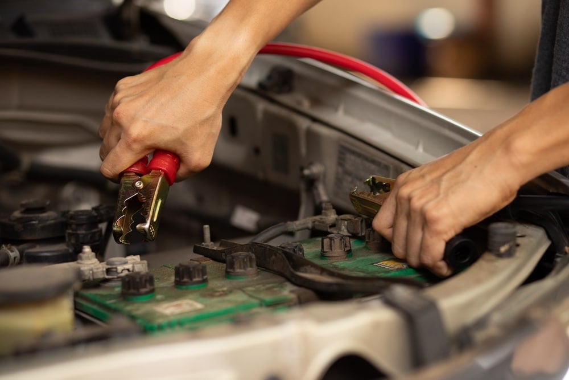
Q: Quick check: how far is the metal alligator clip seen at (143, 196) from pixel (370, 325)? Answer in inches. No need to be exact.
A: About 9 in, straight-line.
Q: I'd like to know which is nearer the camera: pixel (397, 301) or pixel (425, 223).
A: Pixel (397, 301), by the look of it.
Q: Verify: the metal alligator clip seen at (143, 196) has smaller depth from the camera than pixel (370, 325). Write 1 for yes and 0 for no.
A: 0
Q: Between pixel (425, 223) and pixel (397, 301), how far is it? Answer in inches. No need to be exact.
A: ~5 in
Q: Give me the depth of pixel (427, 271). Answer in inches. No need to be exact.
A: Close to 28 in.
